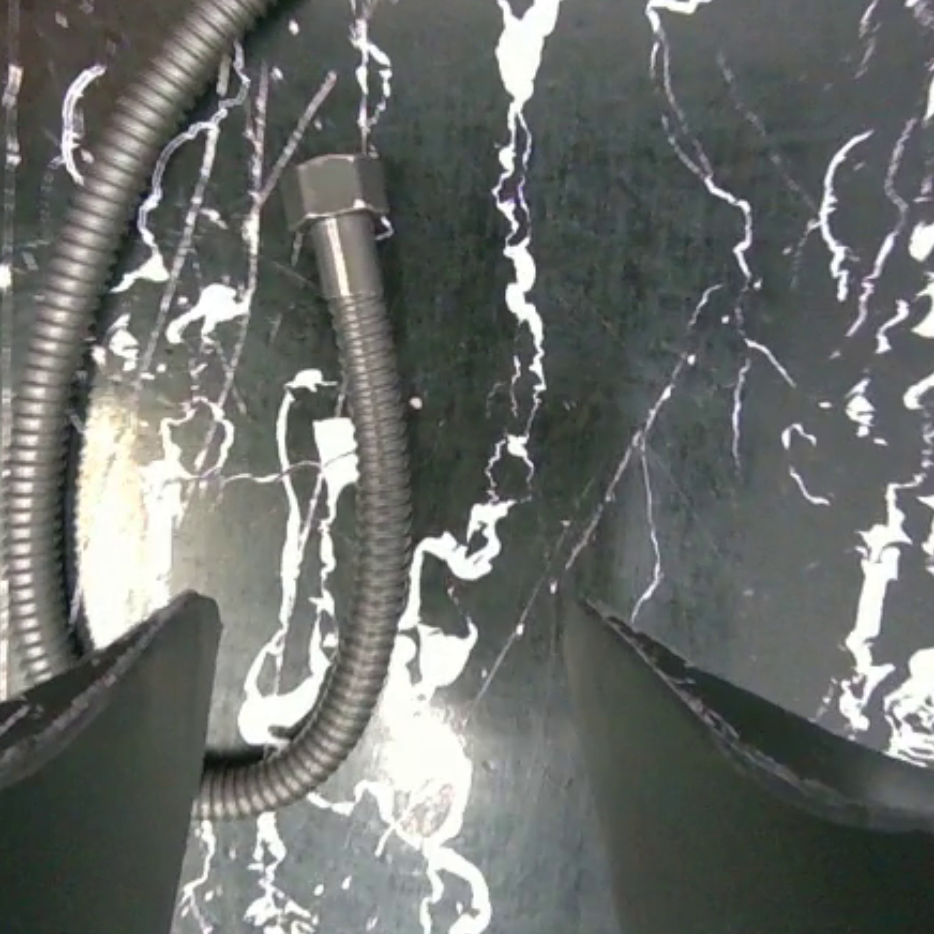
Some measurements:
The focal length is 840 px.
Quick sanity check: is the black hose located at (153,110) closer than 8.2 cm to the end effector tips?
No
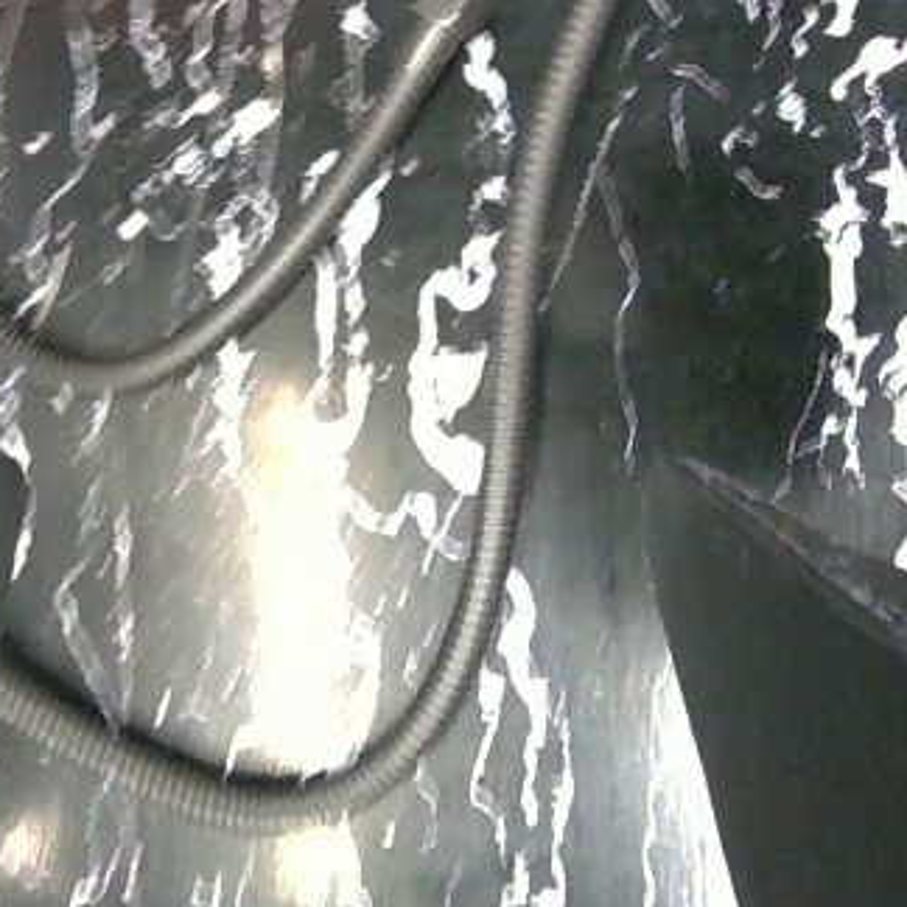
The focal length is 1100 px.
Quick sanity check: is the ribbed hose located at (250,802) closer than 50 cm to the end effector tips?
Yes
